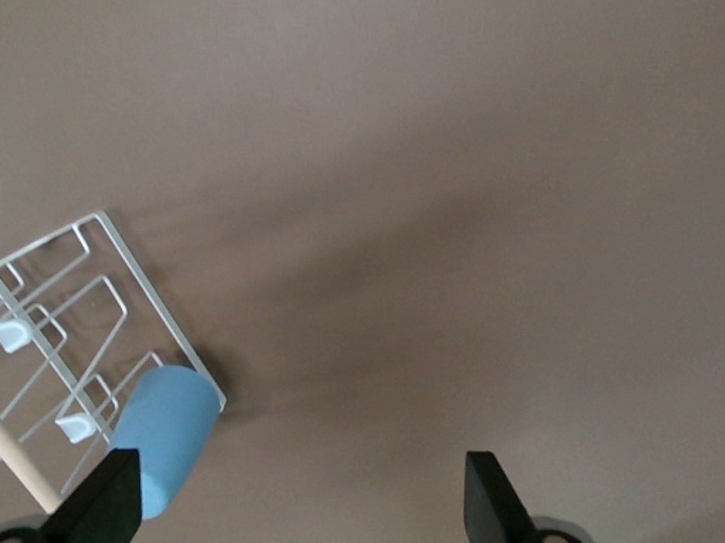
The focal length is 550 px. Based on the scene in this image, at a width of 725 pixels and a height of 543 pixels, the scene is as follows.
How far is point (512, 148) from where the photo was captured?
0.462 metres

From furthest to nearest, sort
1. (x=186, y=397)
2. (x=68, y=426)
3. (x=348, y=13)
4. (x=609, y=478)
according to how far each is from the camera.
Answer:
(x=609, y=478) > (x=186, y=397) > (x=348, y=13) > (x=68, y=426)

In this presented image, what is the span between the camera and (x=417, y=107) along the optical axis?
1.472 ft

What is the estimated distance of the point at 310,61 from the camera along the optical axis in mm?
434

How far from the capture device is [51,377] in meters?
0.540

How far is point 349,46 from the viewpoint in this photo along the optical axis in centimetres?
43.1

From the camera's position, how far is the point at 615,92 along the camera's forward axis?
0.446m

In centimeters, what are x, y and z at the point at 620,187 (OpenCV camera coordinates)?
(22.1, -7.2, 47.5)

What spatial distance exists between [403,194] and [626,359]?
271 millimetres

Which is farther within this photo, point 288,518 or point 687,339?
point 288,518

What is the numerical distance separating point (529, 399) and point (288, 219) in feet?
0.970

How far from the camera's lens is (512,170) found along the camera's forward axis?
469 mm

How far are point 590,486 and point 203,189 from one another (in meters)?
0.498

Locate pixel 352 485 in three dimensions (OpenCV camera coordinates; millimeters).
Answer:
(-11, 228, 592)

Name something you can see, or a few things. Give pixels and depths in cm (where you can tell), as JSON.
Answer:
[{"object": "wire rack", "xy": [51, 332]}, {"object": "light-blue cup", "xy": [166, 438], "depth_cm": 41.3}]

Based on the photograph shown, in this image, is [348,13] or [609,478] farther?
[609,478]

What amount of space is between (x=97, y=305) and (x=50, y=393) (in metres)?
0.118

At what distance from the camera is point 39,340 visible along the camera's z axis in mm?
521
